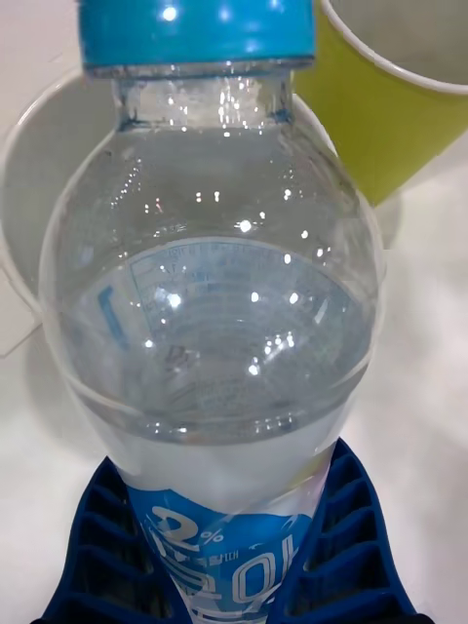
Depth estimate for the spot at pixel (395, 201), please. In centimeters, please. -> Estimated at 49.4cm.
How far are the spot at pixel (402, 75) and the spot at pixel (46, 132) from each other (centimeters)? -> ~24.8cm
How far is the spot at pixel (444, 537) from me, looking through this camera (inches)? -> Around 16.0in.
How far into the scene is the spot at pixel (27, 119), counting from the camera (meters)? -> It's 0.230m away.
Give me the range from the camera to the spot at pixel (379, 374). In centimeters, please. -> It's 44.2cm away.
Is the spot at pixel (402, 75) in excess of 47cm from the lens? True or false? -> False.
